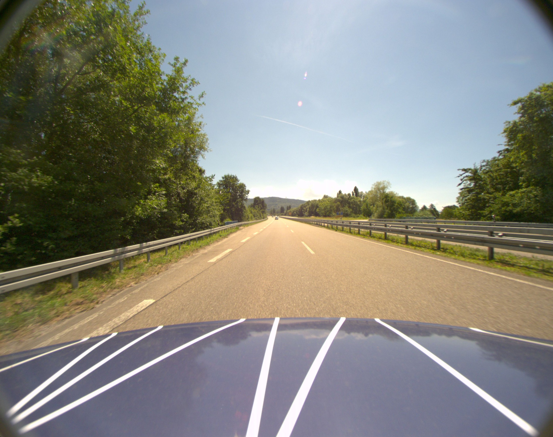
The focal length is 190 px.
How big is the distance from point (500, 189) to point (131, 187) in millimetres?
34468

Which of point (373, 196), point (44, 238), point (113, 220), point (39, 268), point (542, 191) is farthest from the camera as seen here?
point (373, 196)

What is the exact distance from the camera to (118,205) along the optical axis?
6.64m

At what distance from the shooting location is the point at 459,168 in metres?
25.7

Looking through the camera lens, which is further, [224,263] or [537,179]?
[537,179]

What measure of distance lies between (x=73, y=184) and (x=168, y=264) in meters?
3.56

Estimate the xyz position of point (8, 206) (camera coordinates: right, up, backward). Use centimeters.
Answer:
(-746, 41, -538)

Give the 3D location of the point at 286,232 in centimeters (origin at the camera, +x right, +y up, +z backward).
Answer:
(97, -124, -2082)

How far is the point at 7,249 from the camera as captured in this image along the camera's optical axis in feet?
13.4

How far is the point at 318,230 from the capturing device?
69.0 feet

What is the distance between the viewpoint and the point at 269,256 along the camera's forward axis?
8404 millimetres

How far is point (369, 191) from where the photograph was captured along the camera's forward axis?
52837mm

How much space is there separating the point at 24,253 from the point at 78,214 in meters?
1.44

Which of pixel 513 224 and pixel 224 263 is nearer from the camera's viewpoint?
pixel 224 263

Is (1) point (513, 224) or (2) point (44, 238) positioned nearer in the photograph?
(2) point (44, 238)

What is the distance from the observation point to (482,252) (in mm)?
7201

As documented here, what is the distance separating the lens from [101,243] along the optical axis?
21.2 feet

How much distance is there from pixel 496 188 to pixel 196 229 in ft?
112

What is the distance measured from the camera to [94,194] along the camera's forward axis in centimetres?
582

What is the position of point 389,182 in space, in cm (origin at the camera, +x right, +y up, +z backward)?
(2912, 1005, -5076)

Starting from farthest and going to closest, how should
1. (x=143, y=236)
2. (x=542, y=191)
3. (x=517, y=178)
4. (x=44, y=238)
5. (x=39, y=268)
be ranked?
(x=517, y=178) → (x=542, y=191) → (x=143, y=236) → (x=44, y=238) → (x=39, y=268)

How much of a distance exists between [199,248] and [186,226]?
94.8 inches

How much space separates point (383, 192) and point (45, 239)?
57.8 m
